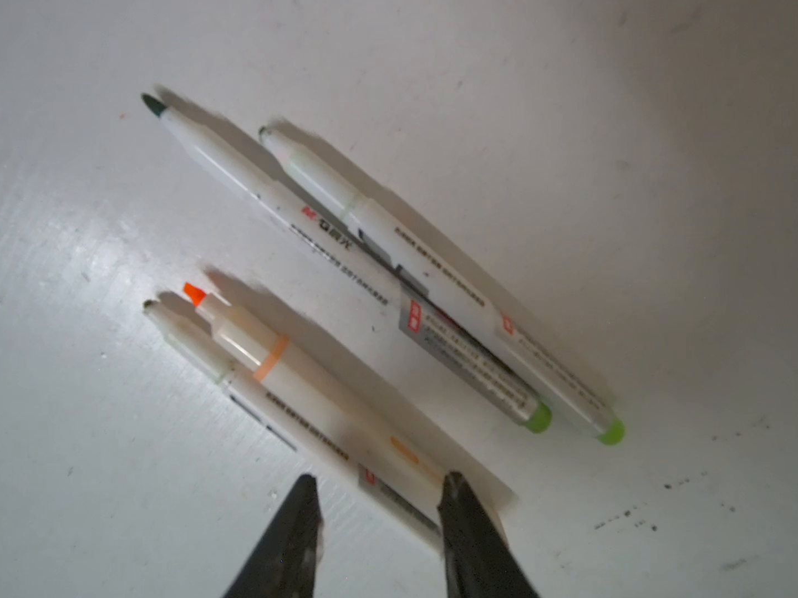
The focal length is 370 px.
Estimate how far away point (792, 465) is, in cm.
12.7
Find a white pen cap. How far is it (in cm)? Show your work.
Position in the image: (183, 335)
Endpoints: (146, 301), (228, 373)
Size in the image = sqrt((228 - 146)^2 + (373 - 301)^2) = 109 px
Actual size ≈ 2.9 cm
Depth = focal length * actual size / size in the image = 370 * 2.9 / 109 = 9.8 cm
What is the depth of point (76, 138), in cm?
9.5
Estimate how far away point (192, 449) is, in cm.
11.8
